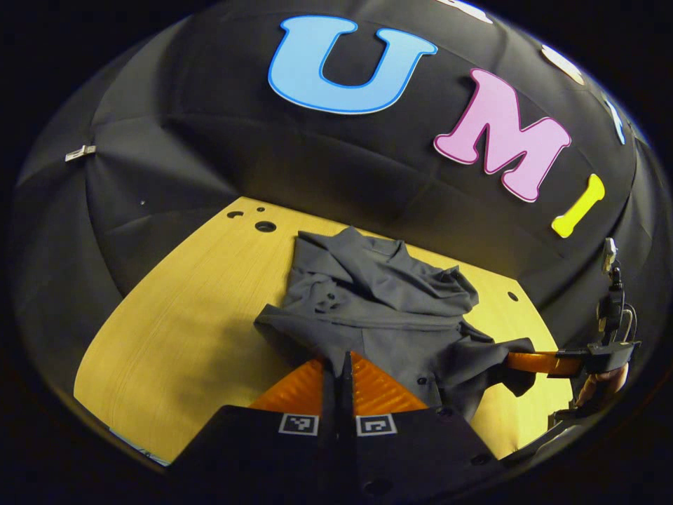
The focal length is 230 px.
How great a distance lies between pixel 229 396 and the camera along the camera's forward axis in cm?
19.9

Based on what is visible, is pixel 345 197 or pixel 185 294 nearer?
pixel 185 294

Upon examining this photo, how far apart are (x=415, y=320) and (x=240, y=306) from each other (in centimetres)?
30.4

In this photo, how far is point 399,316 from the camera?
0.373 meters

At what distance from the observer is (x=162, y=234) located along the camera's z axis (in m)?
0.563

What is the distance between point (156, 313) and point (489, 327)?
0.697m

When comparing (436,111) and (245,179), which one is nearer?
(436,111)

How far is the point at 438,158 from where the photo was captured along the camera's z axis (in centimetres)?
43.9

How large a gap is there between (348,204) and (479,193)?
361 millimetres

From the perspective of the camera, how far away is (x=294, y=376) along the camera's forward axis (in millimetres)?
105

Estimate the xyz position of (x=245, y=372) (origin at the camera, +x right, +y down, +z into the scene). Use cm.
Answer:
(-12.0, 17.9, 23.8)

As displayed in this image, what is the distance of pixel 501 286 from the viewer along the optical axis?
0.650 m

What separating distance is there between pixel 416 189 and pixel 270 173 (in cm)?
38.1

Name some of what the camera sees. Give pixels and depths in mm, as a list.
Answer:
- black cloth wall (311, 168): 520 mm
- wooden table (186, 323): 268 mm

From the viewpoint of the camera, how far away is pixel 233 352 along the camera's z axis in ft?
0.851

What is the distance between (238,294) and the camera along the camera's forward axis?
13.78 inches

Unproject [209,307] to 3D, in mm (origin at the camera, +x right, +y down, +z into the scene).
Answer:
(-204, 99, 308)
